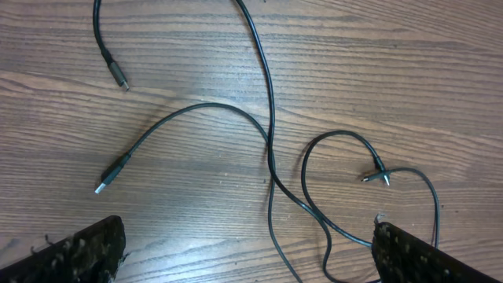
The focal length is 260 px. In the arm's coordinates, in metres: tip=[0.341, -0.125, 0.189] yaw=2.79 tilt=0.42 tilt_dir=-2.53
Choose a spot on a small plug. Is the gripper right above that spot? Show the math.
Small plug: at (112, 171)
Where the gripper would land: (207, 152)
Offset right in the picture ≈ -0.096 m
Offset up in the picture ≈ -0.015 m
Picture right, in the arm's axes = (cos(yaw), sin(yaw)) = (cos(2.79), sin(2.79)) = (-0.939, 0.344)
Picture up, in the arm's axes = (-sin(yaw), cos(yaw)) = (-0.344, -0.939)
Move = offset right · picture right + offset up · picture up = -0.096 · (-0.939, 0.344) + (-0.015) · (-0.344, -0.939) = (0.095, -0.019) m
Goal = tip + move = (0.341, -0.125) + (0.095, -0.019) = (0.436, -0.144) m
Distance to move = √(0.095² + (-0.019)²) = 0.097 m
Lined up (within 0.02 m)? 0.097 ≥ 0.02, so no
